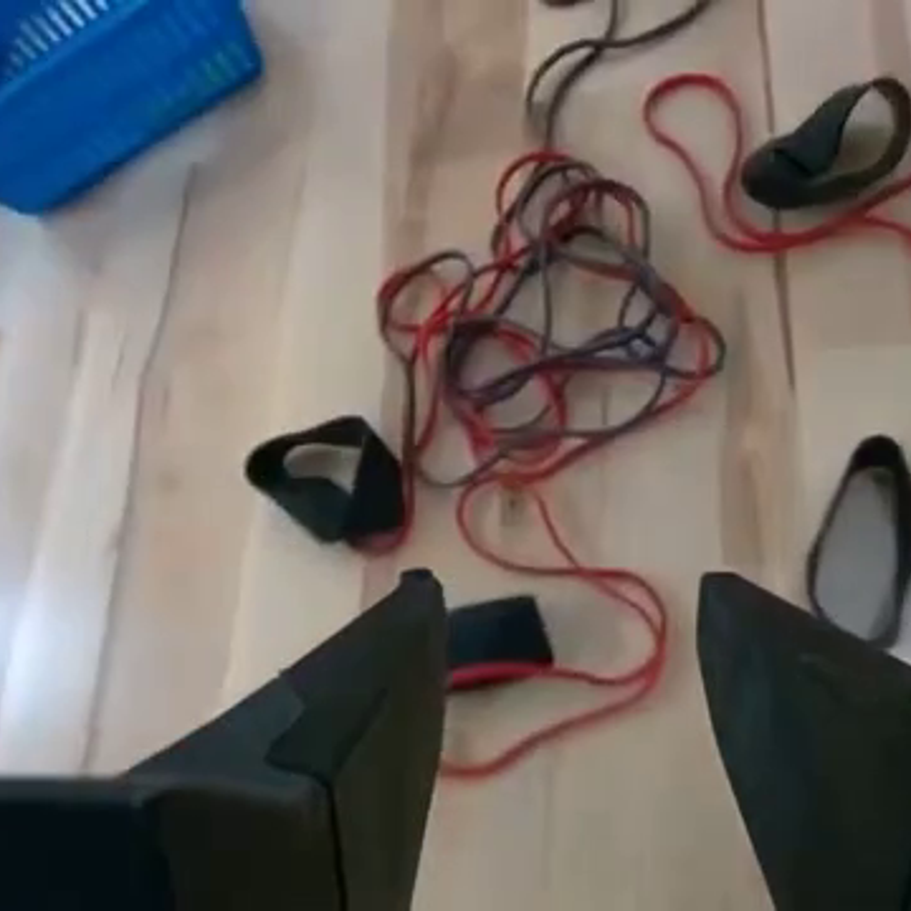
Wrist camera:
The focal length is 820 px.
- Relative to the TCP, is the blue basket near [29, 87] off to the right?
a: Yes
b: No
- b
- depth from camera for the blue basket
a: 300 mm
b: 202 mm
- a
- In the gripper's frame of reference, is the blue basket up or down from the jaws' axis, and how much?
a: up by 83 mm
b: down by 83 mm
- a
